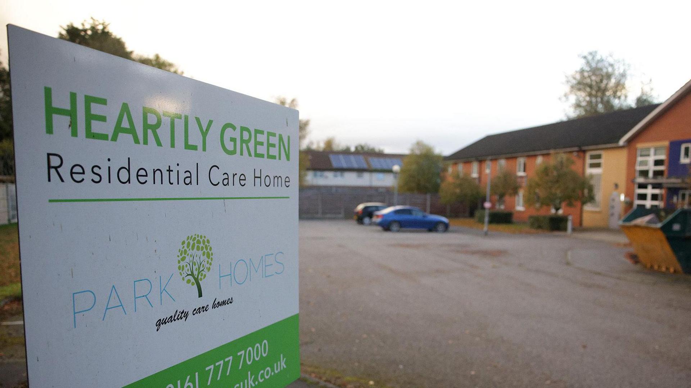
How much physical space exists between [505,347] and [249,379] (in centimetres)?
475

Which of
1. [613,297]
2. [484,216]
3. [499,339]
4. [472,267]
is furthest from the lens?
[484,216]

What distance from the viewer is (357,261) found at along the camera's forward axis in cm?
1311

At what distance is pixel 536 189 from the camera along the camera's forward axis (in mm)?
25250

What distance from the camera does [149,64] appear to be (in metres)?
3.38

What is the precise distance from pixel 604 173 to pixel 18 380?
99.6ft

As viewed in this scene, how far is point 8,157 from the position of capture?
6543 millimetres

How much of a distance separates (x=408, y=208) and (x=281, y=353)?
73.2 feet

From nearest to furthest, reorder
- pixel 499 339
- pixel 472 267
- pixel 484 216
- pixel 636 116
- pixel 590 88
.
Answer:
pixel 499 339 < pixel 472 267 < pixel 636 116 < pixel 484 216 < pixel 590 88

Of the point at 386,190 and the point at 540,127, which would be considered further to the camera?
the point at 386,190

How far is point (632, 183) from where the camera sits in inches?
943

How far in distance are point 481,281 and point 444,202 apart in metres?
23.7

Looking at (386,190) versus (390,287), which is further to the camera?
(386,190)

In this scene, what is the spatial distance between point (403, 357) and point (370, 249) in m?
10.5

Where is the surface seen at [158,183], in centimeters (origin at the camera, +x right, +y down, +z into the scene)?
(-82, -4, 181)

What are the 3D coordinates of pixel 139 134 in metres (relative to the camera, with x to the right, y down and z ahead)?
(-0.87, -0.25, 1.74)

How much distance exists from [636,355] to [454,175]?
2786 centimetres

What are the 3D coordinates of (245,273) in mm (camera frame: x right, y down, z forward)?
(-545, 431, 2242)

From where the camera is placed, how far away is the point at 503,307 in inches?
318

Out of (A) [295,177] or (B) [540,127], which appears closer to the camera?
(A) [295,177]

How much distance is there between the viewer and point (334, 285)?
9727 mm

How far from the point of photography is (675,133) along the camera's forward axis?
12258 millimetres

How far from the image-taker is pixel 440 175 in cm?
3947
